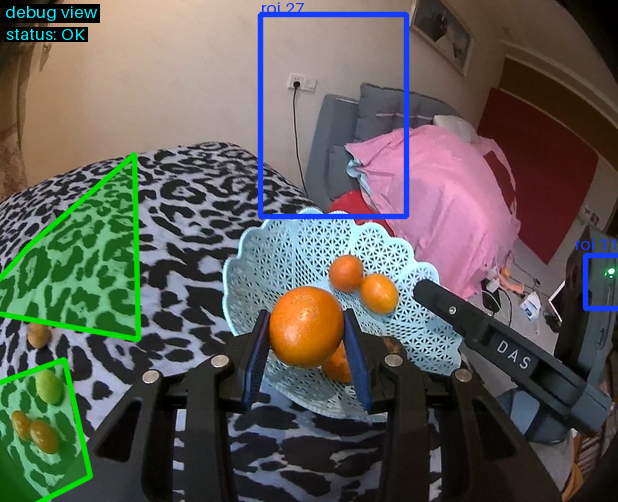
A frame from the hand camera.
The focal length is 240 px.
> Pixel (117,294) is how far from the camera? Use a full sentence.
The camera's distance to pixel (117,294) comes out to 0.175 metres.
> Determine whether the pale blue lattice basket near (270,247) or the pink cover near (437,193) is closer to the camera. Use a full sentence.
Of the pink cover near (437,193) and the pale blue lattice basket near (270,247), the one nearer the lens is the pale blue lattice basket.
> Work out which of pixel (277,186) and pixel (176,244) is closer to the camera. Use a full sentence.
Comparing pixel (277,186) with pixel (176,244), the nearer to the camera is pixel (176,244).
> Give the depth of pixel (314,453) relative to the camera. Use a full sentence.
From where the picture was taken, pixel (314,453) is about 0.127 metres away.
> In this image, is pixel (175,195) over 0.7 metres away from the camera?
no
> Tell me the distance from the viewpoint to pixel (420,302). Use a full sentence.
Pixel (420,302) sits 0.154 metres from the camera.
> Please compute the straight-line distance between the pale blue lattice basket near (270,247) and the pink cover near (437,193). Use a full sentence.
As the crow flies, the pale blue lattice basket near (270,247) to the pink cover near (437,193) is 0.883 metres.
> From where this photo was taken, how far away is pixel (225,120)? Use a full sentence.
The picture puts pixel (225,120) at a depth of 1.005 metres.
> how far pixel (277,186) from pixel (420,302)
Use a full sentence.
Measured in 3D, the distance from pixel (277,186) to pixel (420,302) is 0.308 metres.
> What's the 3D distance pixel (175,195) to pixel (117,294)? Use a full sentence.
Measured point to point, pixel (175,195) and pixel (117,294) are 0.180 metres apart.
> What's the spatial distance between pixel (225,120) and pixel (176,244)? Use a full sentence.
The real-world distance between pixel (225,120) and pixel (176,244) is approximately 1.043 metres.
